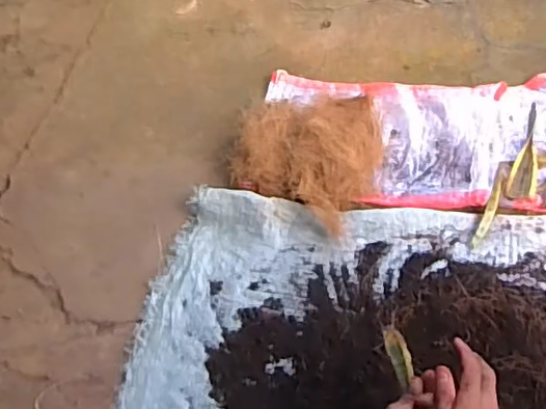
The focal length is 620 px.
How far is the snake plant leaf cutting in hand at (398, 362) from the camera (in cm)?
69.8
